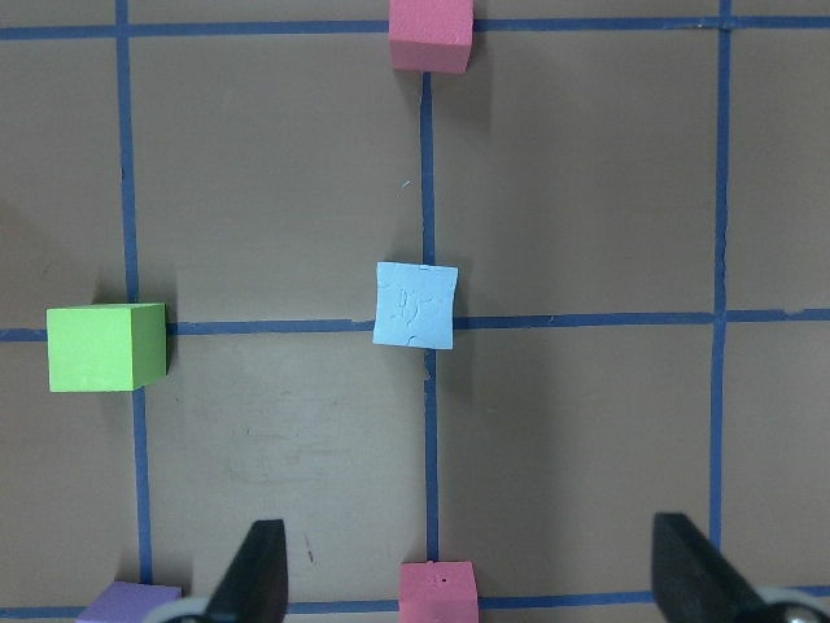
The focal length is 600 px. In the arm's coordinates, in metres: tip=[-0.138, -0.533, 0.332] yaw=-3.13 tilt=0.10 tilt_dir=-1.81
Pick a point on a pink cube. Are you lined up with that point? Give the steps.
Pink cube: pixel (431, 31)
Where the gripper would land: (427, 377)
Error right in the picture: about 0.005 m
Error up in the picture: about 0.258 m
Picture right, in the arm's axes = (cos(yaw), sin(yaw)) = (cos(-3.13), sin(-3.13)) = (-1.000, -0.012)
Picture up, in the arm's axes = (-sin(yaw), cos(yaw)) = (0.012, -1.000)
Move = error right * picture right + error up * picture up = 0.005 * (-1.000, -0.012) + 0.258 * (0.012, -1.000) = (-0.002, -0.258) m
Goal = tip + move = (-0.138, -0.533) + (-0.002, -0.258) = (-0.140, -0.791) m
Length of the move = sqrt((-0.002)^2 + (-0.258)^2) = 0.258 m
Lined up (within 0.02 m)? 0.258 >= 0.02, so no
